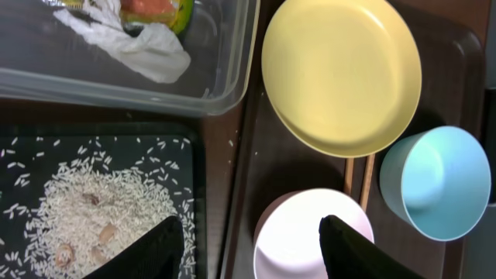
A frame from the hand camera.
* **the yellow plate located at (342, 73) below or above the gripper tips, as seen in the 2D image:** Above
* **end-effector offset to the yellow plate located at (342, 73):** Right: 10 centimetres, then up: 2 centimetres, then forward: 22 centimetres
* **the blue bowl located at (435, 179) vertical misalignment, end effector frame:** Down: 11 centimetres
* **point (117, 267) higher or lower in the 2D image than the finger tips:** Lower
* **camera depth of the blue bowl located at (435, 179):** 31 centimetres
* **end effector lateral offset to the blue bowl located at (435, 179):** Right: 23 centimetres
